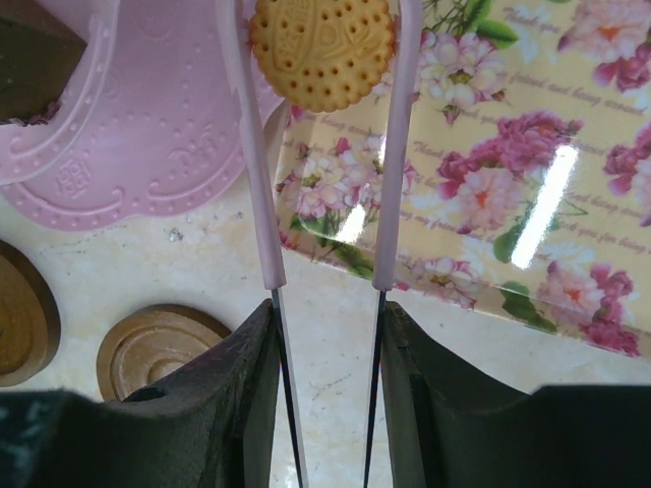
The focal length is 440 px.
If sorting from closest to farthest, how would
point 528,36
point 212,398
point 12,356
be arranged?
point 212,398, point 528,36, point 12,356

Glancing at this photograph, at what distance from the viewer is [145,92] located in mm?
241

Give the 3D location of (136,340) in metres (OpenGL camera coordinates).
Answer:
(-0.119, -0.061, -0.284)

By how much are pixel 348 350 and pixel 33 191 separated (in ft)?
0.671

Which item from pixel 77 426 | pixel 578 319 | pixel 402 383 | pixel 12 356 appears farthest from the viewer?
pixel 12 356

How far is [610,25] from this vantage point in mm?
185

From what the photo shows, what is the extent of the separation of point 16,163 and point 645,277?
10.63 inches

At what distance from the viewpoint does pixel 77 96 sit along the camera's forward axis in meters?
0.134

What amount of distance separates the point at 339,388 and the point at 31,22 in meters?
0.229

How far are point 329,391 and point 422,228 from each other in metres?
0.120

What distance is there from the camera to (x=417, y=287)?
226 millimetres

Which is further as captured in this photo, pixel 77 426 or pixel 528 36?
pixel 528 36

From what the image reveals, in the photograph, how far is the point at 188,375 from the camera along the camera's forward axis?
0.085 m

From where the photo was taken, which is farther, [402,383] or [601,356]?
[601,356]

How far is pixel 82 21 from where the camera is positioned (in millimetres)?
131

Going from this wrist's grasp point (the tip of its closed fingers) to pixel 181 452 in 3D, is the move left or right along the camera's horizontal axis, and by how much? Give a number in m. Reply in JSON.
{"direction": "left", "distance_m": 0.020}

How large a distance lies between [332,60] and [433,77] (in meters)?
0.110

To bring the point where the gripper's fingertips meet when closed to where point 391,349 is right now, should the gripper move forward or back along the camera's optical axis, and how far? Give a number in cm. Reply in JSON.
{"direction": "back", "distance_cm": 3.9}

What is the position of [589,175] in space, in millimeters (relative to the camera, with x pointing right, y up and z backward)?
(126, 33, -203)

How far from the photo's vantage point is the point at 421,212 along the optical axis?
0.227 meters

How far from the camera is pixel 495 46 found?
198mm

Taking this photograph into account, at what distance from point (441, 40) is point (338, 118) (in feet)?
0.200

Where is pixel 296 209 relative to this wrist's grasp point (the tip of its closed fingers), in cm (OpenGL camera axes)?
(-1.9, 4.0, -9.3)

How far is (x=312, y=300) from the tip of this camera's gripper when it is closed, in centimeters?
11.1

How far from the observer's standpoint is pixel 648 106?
0.190 metres

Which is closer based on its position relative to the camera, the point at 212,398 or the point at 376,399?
the point at 212,398

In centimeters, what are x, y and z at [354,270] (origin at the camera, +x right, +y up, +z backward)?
(1.5, -1.4, -23.0)
